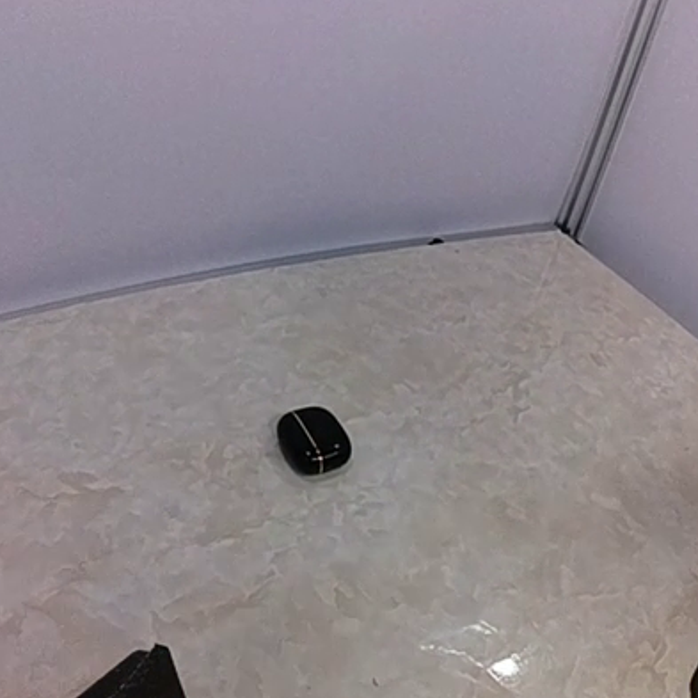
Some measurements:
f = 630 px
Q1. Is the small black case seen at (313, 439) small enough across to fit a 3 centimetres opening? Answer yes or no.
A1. No

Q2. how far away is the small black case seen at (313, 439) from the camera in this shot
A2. 0.421 metres

